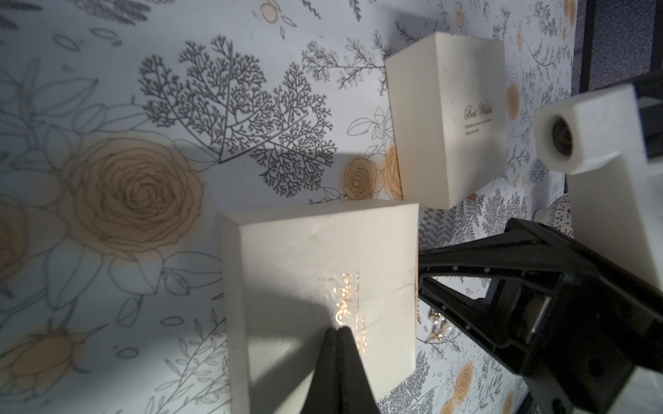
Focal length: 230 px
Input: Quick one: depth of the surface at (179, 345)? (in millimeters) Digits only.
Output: 95
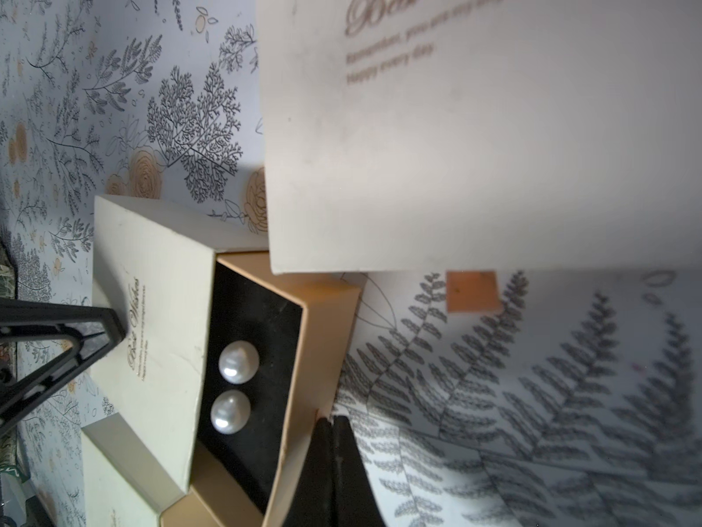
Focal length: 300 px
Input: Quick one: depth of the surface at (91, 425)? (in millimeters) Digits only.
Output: 165
